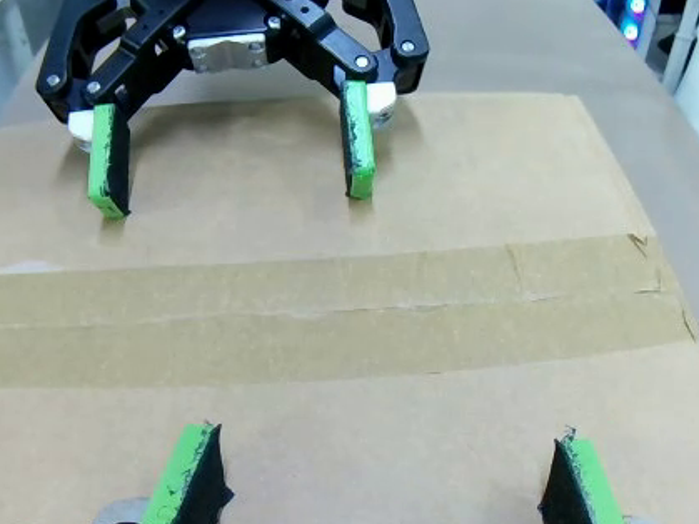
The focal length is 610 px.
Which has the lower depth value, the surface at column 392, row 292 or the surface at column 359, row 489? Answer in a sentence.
Comparing the surface at column 392, row 292 with the surface at column 359, row 489, the nearer to the camera is the surface at column 359, row 489.

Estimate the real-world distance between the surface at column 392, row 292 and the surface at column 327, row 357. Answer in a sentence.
distance from the surface at column 392, row 292 to the surface at column 327, row 357 is roughly 3.1 cm

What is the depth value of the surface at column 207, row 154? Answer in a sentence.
The z-distance from the camera to the surface at column 207, row 154 is 24.2 cm.

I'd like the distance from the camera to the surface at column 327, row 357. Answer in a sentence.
Measured from the camera, the surface at column 327, row 357 is 17.6 cm away.

